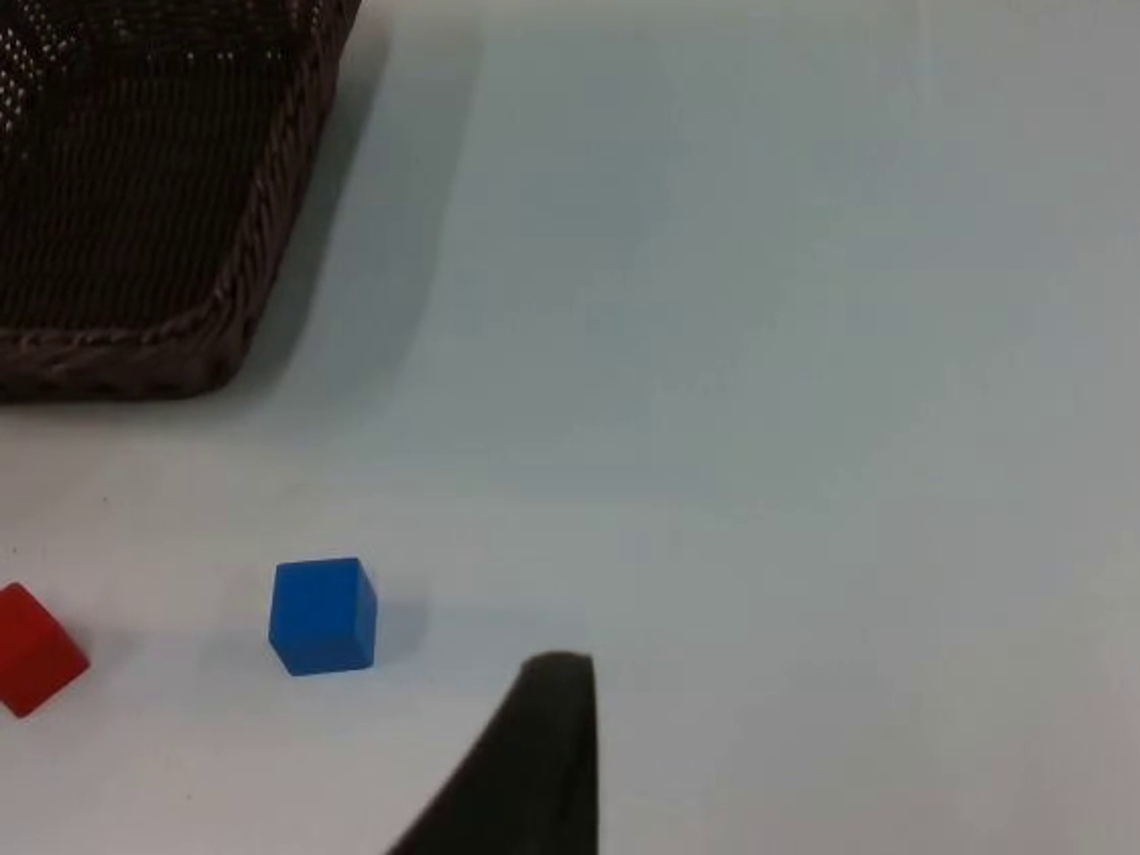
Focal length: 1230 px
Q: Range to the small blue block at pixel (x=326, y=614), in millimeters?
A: 417 millimeters
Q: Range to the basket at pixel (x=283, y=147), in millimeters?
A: 535 millimeters
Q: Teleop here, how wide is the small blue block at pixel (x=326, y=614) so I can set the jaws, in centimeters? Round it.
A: 4 centimeters
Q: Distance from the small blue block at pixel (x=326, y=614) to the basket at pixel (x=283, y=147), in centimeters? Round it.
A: 22 centimeters
